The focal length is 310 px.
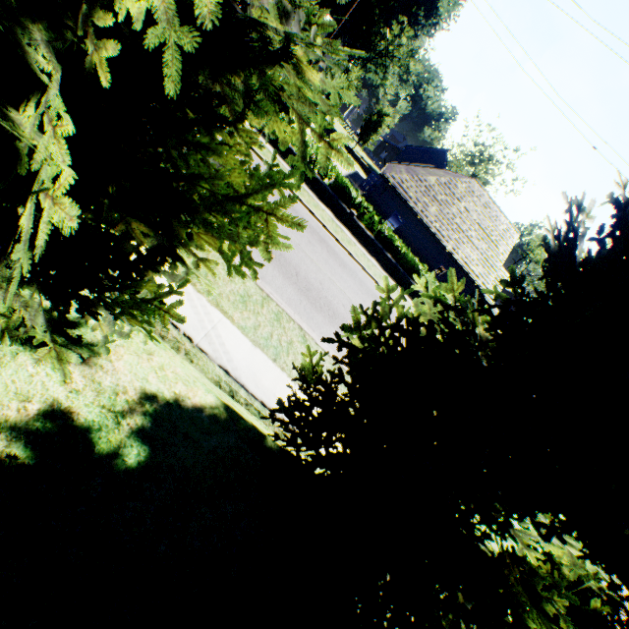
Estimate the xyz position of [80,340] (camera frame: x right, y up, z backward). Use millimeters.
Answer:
(-2028, -225, -2721)

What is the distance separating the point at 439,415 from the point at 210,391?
10.3 feet

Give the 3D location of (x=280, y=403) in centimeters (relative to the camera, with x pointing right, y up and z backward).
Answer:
(-36, -94, -333)

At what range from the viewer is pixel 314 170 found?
65.8 ft

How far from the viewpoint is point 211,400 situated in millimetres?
4379

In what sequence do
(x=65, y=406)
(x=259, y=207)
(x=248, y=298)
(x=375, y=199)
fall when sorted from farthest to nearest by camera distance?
(x=375, y=199), (x=248, y=298), (x=65, y=406), (x=259, y=207)

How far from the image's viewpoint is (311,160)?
62.2ft

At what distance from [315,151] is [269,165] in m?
16.6

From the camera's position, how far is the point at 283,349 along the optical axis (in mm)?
7750

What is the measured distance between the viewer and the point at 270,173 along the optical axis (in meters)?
2.21

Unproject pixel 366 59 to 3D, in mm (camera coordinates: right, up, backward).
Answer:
(10033, 49594, -61156)

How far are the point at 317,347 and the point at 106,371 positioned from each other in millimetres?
5818

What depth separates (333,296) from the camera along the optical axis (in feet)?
39.6

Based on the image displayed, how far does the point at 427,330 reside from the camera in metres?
3.62

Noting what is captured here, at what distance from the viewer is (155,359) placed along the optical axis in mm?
4242

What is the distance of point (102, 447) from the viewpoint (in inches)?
125

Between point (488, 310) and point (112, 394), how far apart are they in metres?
4.09

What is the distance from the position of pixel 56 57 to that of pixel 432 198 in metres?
23.1

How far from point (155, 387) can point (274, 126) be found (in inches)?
130

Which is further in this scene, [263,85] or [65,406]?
[65,406]

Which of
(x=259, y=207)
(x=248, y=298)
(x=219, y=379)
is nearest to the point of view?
(x=259, y=207)

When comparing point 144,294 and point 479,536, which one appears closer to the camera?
point 144,294

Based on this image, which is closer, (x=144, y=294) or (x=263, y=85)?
(x=263, y=85)
